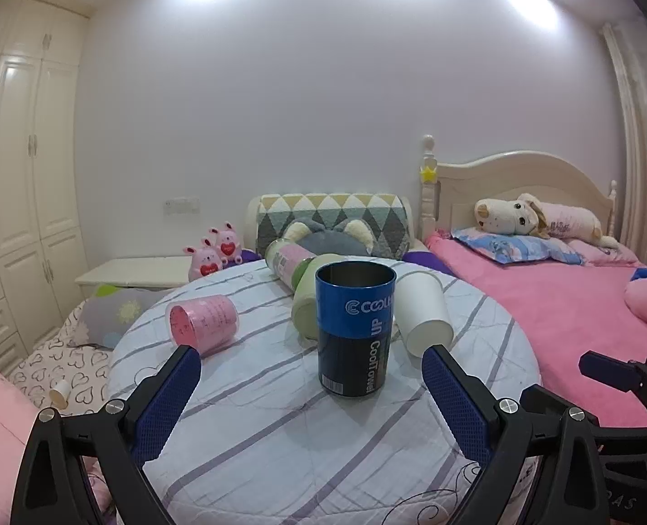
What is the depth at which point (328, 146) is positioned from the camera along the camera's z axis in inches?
48.84

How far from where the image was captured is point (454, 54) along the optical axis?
40.34 inches

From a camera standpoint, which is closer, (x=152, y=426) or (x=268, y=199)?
(x=152, y=426)

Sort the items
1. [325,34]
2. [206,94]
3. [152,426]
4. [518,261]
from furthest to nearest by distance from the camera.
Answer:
1. [206,94]
2. [325,34]
3. [518,261]
4. [152,426]

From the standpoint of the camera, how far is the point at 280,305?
1.286ft

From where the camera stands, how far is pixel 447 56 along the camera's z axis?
103.5cm

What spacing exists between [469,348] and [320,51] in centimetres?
138.6

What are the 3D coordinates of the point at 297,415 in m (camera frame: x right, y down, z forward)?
(-0.020, 0.123, 0.201)

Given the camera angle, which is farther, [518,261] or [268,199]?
[268,199]

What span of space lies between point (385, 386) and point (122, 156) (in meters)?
1.80

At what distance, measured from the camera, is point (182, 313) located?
0.825 ft

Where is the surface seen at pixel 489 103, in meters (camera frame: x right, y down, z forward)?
(0.880, -0.836, 1.100)

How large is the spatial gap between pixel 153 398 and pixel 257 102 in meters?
1.41

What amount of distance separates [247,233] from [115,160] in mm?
1061

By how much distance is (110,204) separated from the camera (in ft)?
4.54

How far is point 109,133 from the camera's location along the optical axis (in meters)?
1.22

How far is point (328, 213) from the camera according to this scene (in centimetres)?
117.4

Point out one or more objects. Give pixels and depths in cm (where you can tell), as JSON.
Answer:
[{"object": "pink cup", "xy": [202, 324], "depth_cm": 25.4}, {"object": "pale green cup", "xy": [307, 305], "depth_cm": 29.9}, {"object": "white paper cup", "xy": [425, 315], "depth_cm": 25.6}, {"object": "striped cloth", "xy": [270, 446], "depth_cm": 16.9}, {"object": "pink bed", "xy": [565, 315]}]
